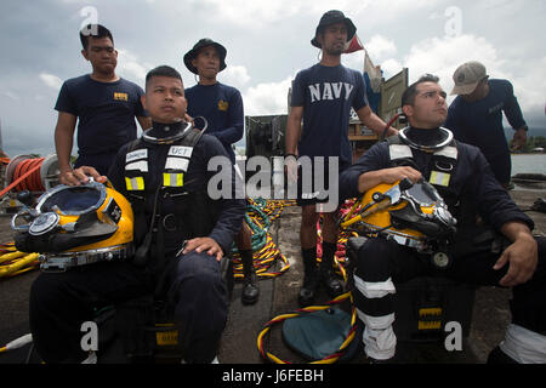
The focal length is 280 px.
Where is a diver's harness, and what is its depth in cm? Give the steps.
Position in the image: (169, 186)
Edges: (160, 269), (175, 124)
Size in pixels = √((175 − 160)² + (269 − 124)²) = 146 px
True size ≈ 60.1 cm
Distance from the camera = focal length × true size ÷ size in pixels = 280 × 60.1 ÷ 146 = 115.3 cm
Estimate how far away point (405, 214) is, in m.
1.06
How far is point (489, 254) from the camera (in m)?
1.07
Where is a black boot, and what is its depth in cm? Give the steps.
Position in the image: (249, 279)
Edges: (246, 250), (251, 303)
Size in pixels = √((251 − 246)² + (303 − 250)²) = 53 px
True size ≈ 30.4 cm
Distance from the camera = focal length × true size ÷ size in pixels = 280 × 30.4 ÷ 53 = 160.6 cm
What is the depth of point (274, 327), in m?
1.34
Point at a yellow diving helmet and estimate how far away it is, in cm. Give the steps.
Position in the image: (77, 227)
Edges: (16, 233), (132, 220)
Size in pixels = √((132 − 16)² + (233 − 220)²) = 117 px
True size ≈ 40.0 cm
Distance from the camera = focal length × true size ÷ size in pixels = 280 × 40.0 ÷ 117 = 95.7 cm
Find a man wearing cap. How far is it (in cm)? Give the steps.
Position in the image: (324, 138)
Edges: (310, 303), (334, 10)
Size in pixels = √((334 − 310)² + (303 − 10)²) = 294 px
True size ≈ 169.0 cm
Distance from the camera = focal length × true size ÷ size in pixels = 280 × 169.0 ÷ 294 = 161.0 cm
